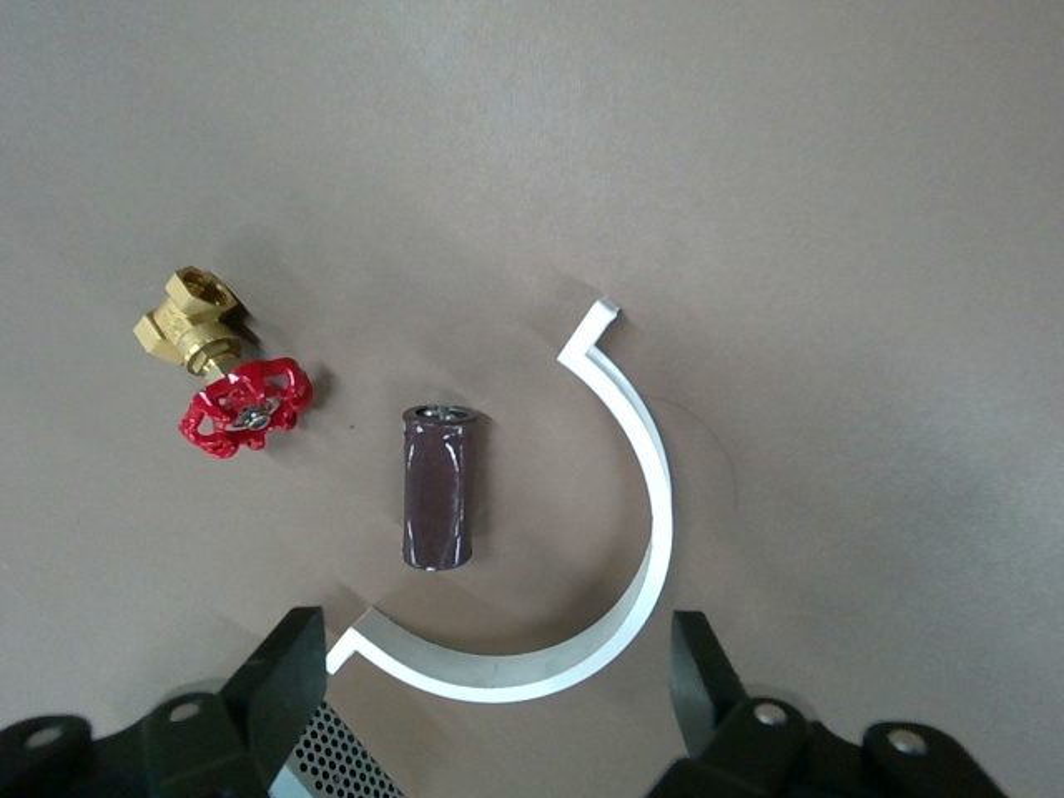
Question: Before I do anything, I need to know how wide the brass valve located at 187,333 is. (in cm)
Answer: 3.6 centimeters

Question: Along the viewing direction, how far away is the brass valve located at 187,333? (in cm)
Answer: 25.6 centimeters

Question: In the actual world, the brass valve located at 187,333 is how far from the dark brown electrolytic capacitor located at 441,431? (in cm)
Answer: 11.1 centimeters

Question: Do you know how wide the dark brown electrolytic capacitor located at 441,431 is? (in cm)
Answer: 2.4 centimeters

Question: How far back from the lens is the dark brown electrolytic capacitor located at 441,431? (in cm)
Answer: 24.6 centimeters

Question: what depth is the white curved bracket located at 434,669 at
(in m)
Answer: 0.276 meters

